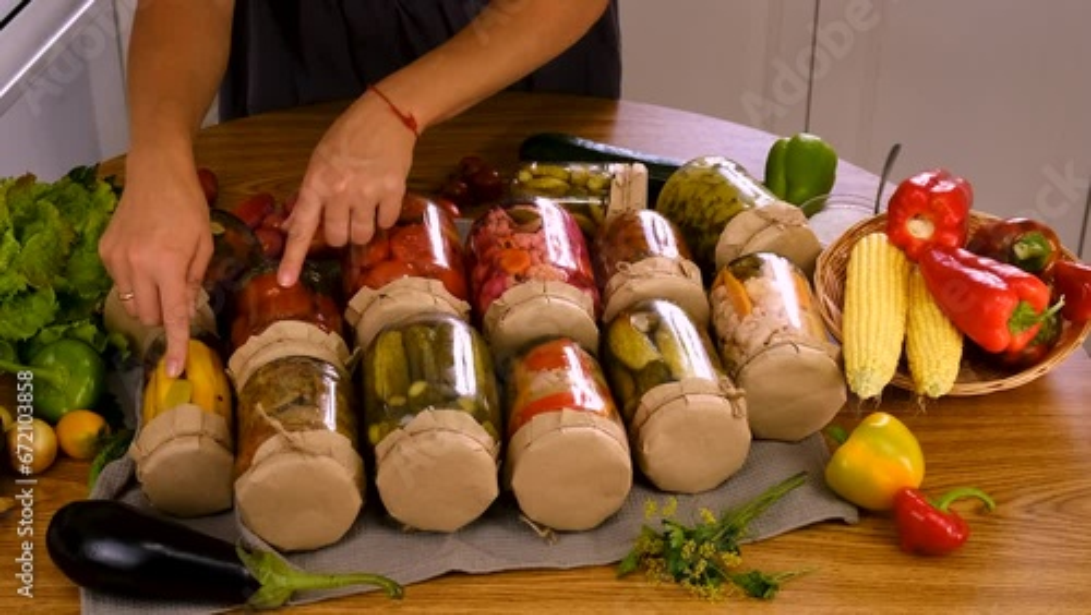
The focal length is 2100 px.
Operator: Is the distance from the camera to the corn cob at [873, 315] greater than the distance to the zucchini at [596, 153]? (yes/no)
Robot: No.
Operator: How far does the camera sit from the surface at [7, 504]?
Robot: 1.62 metres.
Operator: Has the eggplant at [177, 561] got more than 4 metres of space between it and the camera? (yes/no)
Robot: No.
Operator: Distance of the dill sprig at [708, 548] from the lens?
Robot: 1.54 metres.
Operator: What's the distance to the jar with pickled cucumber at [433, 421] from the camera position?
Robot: 1.54 metres.
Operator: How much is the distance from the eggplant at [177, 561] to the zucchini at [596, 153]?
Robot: 0.68 metres.
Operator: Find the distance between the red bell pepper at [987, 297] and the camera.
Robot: 1.71 metres.
